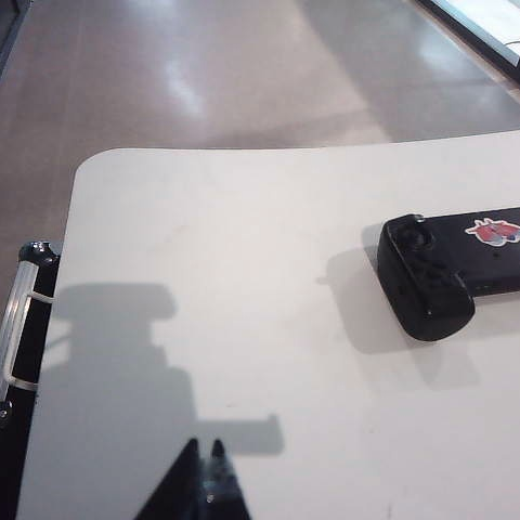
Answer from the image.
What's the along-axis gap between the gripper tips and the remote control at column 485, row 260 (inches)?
Counting only the direction the gripper points, the remote control at column 485, row 260 is ahead of the jaw tips by 10.8 inches.
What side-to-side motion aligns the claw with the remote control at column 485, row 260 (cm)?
To line the gripper up with the remote control at column 485, row 260, it needs to move 18.9 centimeters right.
